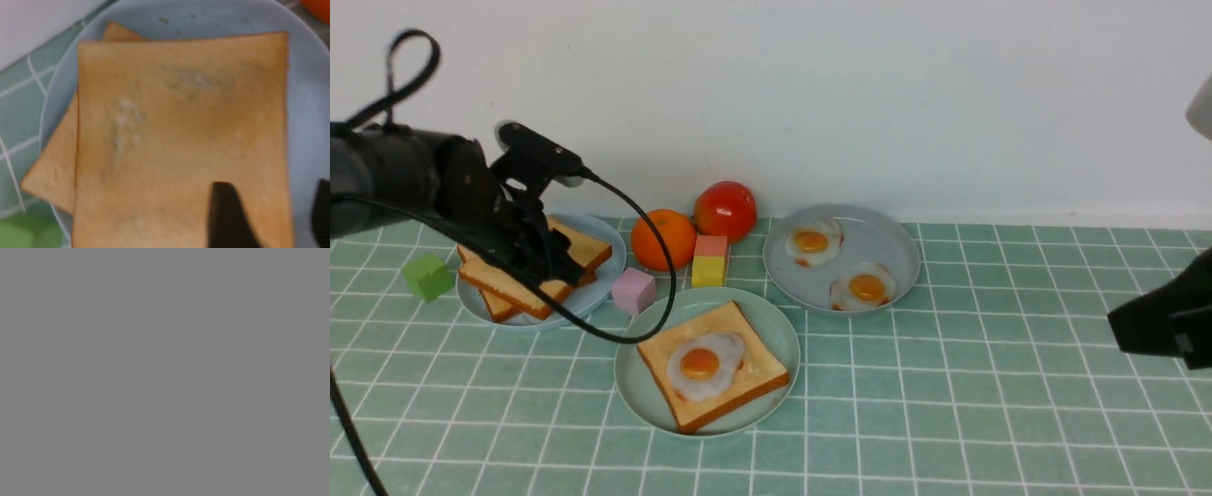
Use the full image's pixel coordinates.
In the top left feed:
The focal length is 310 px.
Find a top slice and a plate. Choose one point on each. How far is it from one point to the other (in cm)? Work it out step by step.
Top slice: at (172, 121), depth ≈ 17.4 cm
Plate: at (319, 102), depth ≈ 18.3 cm
Gap in the image plane ≈ 8.7 cm
Depth gap = 18.3 - 17.4 = 0.9 cm
Distance = √(gap in the image plane² + depth gap²) = √(8.7² + 0.9²) = 8.7 cm
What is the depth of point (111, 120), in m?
0.178
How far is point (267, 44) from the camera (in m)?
0.166
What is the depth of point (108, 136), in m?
0.177
